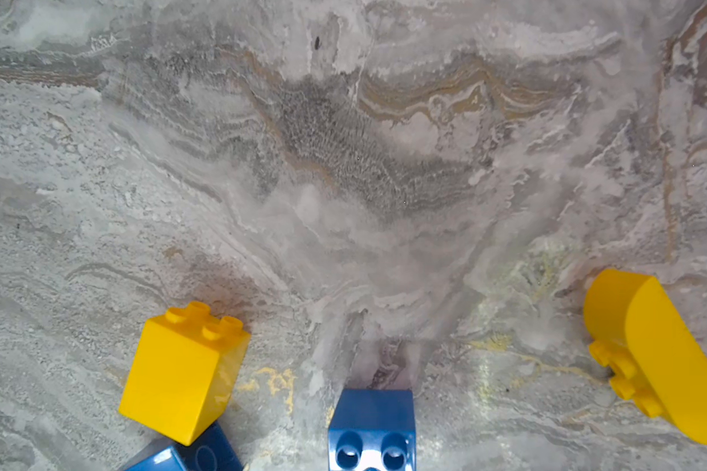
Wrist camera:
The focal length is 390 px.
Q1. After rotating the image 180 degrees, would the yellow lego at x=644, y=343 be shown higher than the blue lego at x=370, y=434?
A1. no

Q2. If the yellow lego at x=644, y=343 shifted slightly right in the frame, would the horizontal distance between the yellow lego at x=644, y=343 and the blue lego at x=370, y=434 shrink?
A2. no

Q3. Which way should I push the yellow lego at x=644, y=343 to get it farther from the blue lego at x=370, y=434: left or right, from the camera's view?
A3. right

